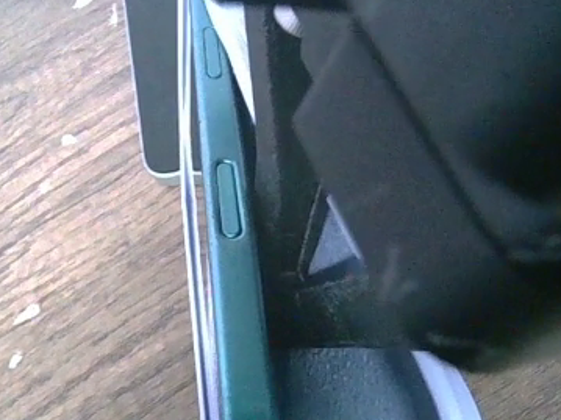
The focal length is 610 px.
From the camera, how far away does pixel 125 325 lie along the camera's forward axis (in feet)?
0.652

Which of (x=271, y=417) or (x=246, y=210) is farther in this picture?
(x=246, y=210)

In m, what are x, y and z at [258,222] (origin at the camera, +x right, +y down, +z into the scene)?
(-0.004, 0.002, 0.106)

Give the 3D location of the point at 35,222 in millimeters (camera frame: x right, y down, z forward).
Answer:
(-95, 5, 232)

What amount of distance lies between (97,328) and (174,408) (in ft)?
0.135

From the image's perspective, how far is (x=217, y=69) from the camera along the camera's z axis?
0.395ft

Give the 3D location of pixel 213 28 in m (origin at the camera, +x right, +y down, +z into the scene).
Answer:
(-0.014, -0.037, 0.127)

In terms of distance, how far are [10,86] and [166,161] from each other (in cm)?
10.8

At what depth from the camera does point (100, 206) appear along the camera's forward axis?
22.7cm

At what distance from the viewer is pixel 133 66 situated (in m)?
0.250

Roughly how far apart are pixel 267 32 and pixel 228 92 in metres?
0.038

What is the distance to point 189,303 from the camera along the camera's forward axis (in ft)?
0.643

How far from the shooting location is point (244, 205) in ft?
0.334

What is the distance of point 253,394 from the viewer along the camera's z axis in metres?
0.083

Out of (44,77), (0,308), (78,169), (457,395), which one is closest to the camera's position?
(457,395)

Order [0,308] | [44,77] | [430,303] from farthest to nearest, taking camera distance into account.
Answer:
[44,77], [0,308], [430,303]

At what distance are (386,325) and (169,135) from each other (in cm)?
16.9

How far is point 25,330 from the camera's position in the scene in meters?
0.209

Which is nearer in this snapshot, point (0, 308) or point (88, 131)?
point (0, 308)

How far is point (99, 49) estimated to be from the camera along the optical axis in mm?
272

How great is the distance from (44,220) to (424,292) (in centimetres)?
22.1

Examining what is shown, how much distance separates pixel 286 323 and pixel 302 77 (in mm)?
42

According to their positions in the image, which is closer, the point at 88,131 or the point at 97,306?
the point at 97,306
